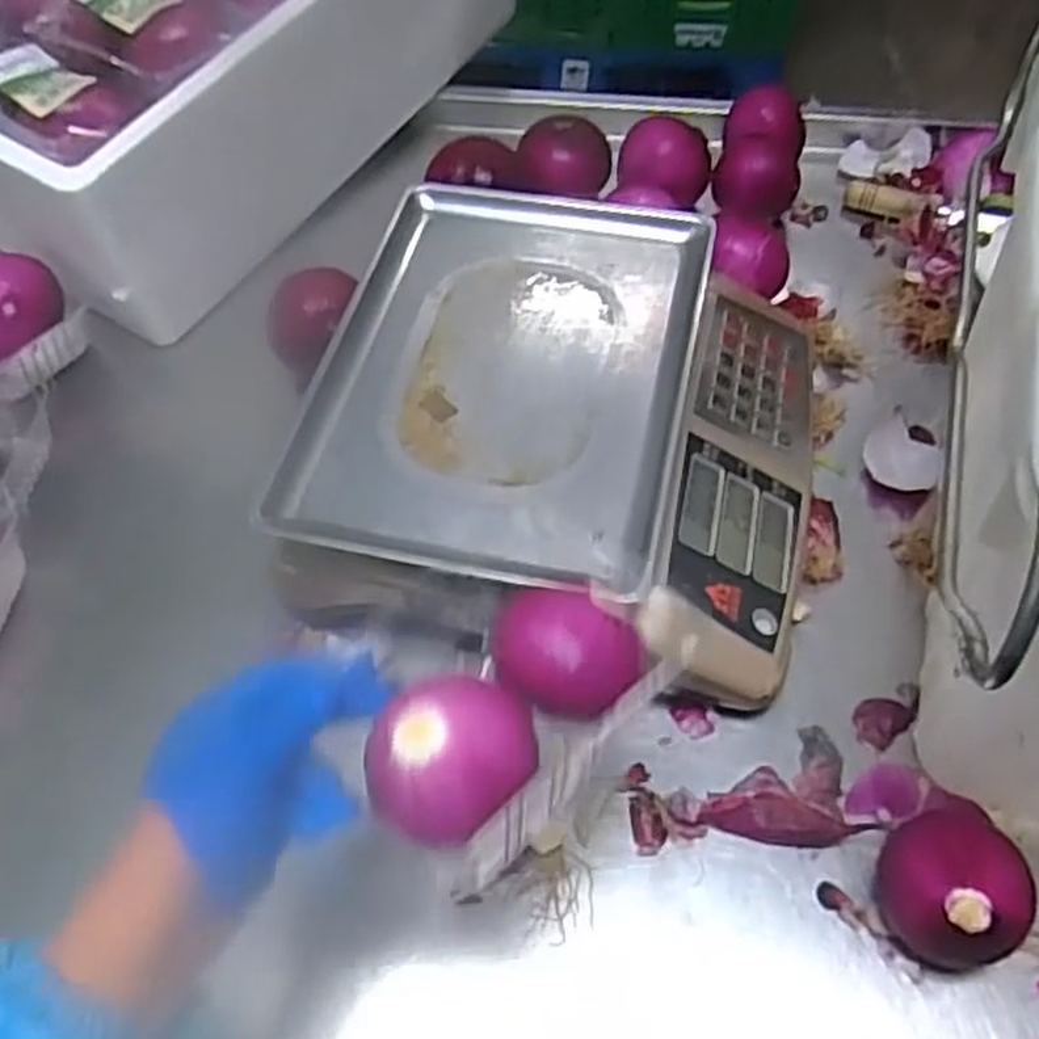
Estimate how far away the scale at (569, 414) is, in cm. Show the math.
Opposite edges: (308, 390), (810, 492)
True size ≈ 36.8 cm
Size in the image = √((810 - 308)² + (492 - 390)²) = 512 px
Focal length ≈ 950 px
Depth = focal length × true size / size in the image = 950 × 36.8 / 512 = 68.3 cm
